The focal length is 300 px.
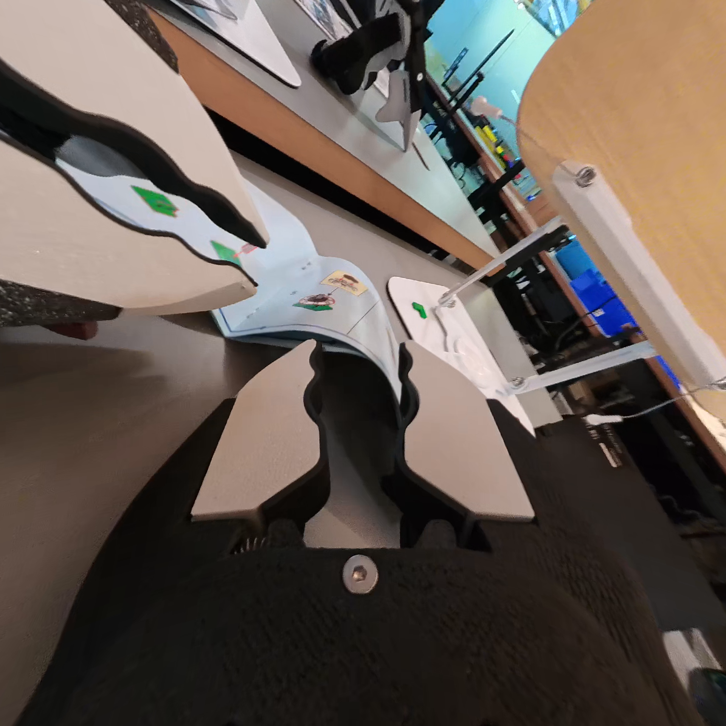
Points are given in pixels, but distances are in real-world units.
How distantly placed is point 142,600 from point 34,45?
0.350 ft

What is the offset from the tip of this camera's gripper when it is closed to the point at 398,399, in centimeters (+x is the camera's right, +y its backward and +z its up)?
(2.0, -1.8, -2.7)

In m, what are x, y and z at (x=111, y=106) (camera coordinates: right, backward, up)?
(-0.059, -0.072, 0.061)

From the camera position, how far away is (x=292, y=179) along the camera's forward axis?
0.30 meters

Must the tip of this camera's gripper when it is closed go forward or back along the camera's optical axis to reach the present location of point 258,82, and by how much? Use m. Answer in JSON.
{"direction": "forward", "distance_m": 0.076}

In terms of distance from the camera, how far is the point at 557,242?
532mm

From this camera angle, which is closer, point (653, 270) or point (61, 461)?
point (61, 461)

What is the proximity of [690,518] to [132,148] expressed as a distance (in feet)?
5.78

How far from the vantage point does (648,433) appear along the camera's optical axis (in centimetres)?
128.6

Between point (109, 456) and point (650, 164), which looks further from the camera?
point (650, 164)

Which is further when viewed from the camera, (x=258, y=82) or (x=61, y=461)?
(x=258, y=82)

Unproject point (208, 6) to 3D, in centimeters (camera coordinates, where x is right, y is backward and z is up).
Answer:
(-9.9, -19.5, 22.8)

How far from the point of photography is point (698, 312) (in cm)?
23.2

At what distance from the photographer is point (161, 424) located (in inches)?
4.88

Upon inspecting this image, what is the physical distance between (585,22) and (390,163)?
0.20 meters

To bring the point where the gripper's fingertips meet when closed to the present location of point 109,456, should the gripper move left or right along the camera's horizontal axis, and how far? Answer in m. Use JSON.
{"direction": "left", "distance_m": 0.090}

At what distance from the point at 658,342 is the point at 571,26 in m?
0.23

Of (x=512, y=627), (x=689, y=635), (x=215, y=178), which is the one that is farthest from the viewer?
(x=689, y=635)

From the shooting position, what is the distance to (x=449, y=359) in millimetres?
308

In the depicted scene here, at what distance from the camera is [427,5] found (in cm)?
126.3

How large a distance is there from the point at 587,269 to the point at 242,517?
2.04 meters

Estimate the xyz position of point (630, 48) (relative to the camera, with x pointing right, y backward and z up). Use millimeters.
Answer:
(165, -188, 194)

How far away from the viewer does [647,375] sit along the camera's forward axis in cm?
125.1

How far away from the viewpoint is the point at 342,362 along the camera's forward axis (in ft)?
0.70

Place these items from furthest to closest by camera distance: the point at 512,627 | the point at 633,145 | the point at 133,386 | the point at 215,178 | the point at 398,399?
the point at 633,145 → the point at 398,399 → the point at 133,386 → the point at 215,178 → the point at 512,627

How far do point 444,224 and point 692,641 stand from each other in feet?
2.17

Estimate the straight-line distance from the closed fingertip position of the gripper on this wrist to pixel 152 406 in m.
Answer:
0.09
